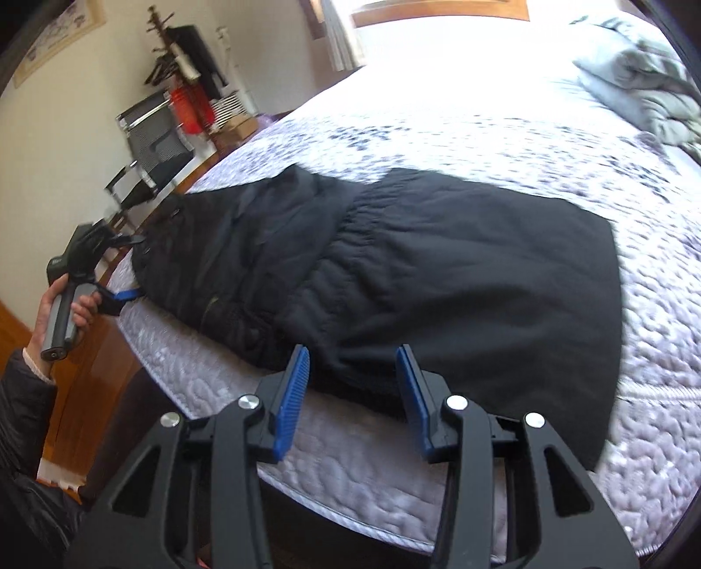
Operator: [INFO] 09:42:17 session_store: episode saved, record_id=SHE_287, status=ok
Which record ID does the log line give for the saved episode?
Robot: The record ID is SHE_287.
Operator: Relative to the bed at (504, 131), how far back does the point at (433, 110) sit, in millimeters? Leave out the unit.
Robot: 139
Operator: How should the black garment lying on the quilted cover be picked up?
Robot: Pinch a fold or edge of the fabric firmly and lift it slowly so that it doesn't snag or drag the cover along.
Operator: Between the bed at (504, 131) and the spot at (394, 272), what's the distance, in millimeters? Leave out the unit.
Robot: 486
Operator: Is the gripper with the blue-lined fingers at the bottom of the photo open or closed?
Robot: The gripper is open, with a clear gap between its fingers.
Operator: Which is closer to the camera if you compare the spot at (394, 272) and the point at (490, 328)?
Robot: point at (490, 328)
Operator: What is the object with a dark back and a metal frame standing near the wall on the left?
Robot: A chair
